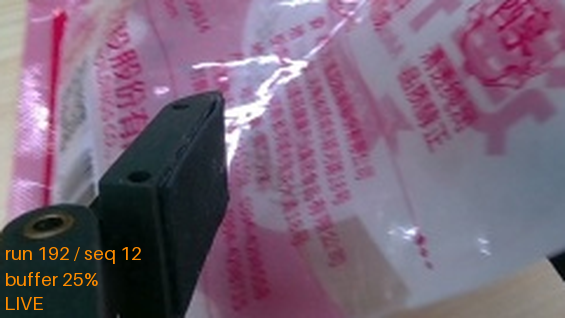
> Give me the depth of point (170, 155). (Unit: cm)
8cm from the camera.
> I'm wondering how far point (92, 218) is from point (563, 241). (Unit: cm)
That's roughly 7cm.
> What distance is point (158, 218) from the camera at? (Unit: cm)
That's 7cm.
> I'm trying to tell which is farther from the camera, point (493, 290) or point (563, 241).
Point (493, 290) is the more distant one.
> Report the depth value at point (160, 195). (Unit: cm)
Somewhere near 7cm.
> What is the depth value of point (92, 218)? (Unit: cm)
About 7cm from the camera.
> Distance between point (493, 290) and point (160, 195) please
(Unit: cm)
10cm or so.
